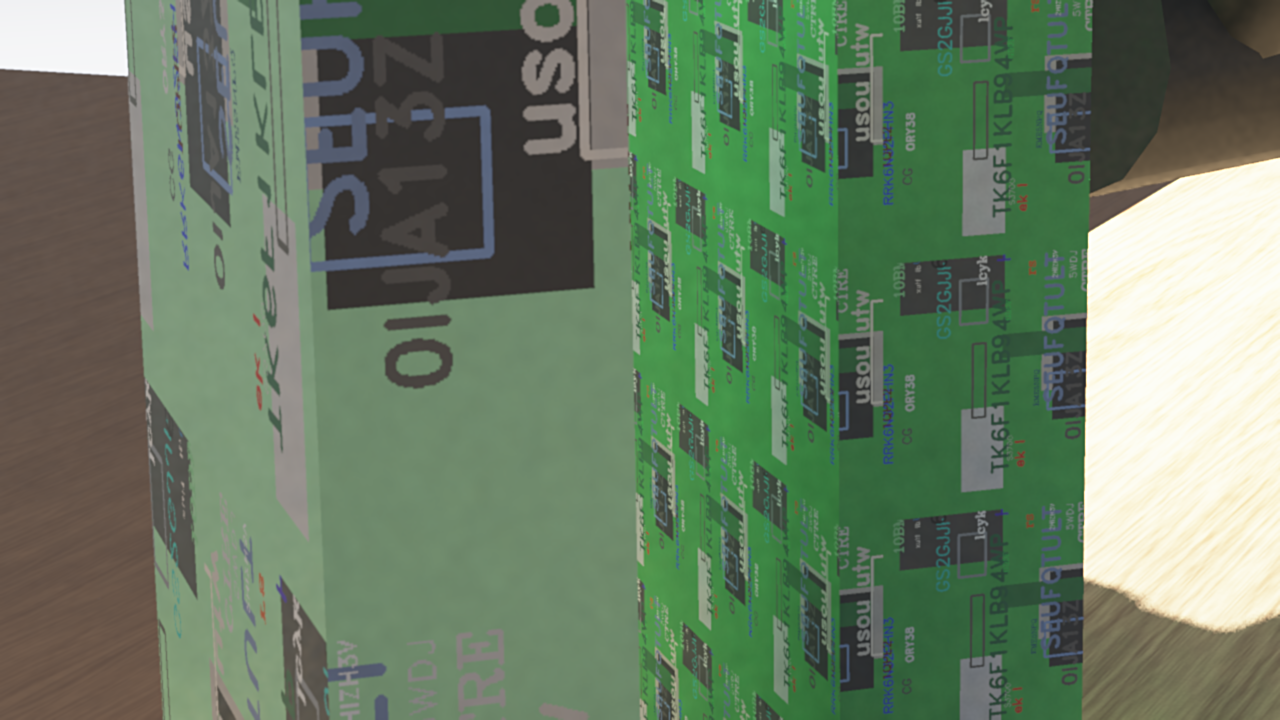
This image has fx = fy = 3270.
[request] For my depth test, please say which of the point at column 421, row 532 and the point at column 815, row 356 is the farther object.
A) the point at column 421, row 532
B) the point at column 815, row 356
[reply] B) the point at column 815, row 356
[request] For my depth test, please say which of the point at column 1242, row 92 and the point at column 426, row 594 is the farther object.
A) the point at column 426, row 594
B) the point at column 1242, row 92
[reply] B) the point at column 1242, row 92
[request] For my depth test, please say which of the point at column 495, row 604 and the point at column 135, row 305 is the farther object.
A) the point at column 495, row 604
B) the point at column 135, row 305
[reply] B) the point at column 135, row 305
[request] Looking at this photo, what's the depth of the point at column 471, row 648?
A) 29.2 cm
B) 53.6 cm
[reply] B) 53.6 cm
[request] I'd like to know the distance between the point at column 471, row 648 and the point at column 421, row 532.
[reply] 2.2 cm
